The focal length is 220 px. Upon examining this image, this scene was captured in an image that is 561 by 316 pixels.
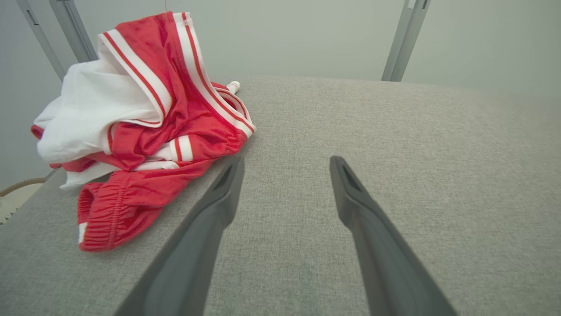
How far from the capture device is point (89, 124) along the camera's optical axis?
0.168 meters

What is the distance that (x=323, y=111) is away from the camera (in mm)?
306

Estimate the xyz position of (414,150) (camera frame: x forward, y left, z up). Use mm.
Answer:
(244, -155, 1)

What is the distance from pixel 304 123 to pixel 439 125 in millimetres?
181

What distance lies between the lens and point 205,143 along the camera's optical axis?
20.3cm

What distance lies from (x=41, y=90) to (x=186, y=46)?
0.707m

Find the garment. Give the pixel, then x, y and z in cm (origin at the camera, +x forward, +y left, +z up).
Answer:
(144, 127), at (19.1, 12.2, 2.2)

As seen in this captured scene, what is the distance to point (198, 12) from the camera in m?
0.610

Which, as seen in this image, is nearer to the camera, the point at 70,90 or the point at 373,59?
the point at 70,90

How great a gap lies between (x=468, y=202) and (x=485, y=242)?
1.53 inches

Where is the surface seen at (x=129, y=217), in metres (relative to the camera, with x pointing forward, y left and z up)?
(0.150, 0.108, -0.048)

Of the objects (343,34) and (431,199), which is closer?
(431,199)

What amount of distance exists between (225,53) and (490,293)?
75.7 centimetres

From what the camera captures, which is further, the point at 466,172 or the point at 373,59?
the point at 373,59

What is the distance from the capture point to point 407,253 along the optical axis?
0.060 meters

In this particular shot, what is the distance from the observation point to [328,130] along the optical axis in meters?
0.271

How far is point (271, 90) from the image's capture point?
1.190ft

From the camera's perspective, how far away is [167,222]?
179 mm
